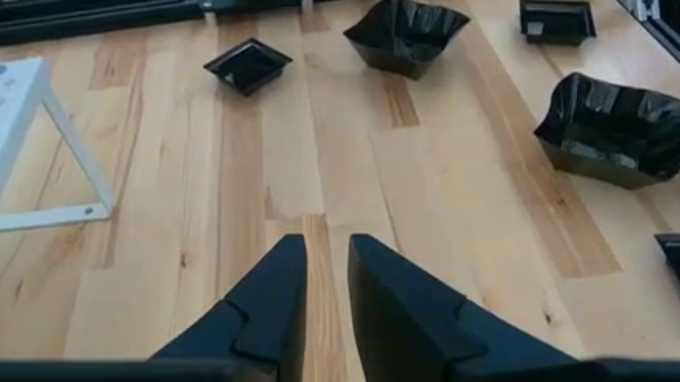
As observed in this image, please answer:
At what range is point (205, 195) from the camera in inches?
15.30

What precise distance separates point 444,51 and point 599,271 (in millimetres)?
250

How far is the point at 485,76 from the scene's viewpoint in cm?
47.0

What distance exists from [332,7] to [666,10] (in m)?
0.39

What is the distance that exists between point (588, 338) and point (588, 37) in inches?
11.76

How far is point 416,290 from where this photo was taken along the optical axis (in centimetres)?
8.0

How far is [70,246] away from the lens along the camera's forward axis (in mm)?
361

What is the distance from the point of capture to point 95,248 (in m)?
0.36

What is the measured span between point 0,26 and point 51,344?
42.7cm

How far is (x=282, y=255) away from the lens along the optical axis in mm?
93

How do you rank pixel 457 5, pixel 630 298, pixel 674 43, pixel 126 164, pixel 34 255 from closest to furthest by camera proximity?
pixel 630 298 → pixel 34 255 → pixel 126 164 → pixel 674 43 → pixel 457 5

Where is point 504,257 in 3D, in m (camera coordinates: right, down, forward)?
(0.105, 0.043, 0.348)

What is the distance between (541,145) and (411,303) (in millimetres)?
334

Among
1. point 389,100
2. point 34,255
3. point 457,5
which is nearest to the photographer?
point 34,255

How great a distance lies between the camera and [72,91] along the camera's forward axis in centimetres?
48.3

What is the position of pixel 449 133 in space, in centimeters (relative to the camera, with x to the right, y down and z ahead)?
(8.6, -4.6, 42.4)

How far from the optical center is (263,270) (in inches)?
3.37

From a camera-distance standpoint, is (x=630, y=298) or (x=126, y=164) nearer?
(x=630, y=298)

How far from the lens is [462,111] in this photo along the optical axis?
0.44 metres

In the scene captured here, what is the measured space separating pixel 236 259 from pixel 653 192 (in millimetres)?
292

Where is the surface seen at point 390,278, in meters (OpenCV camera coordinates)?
(0.008, 0.014, 0.085)

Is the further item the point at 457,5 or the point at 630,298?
the point at 457,5
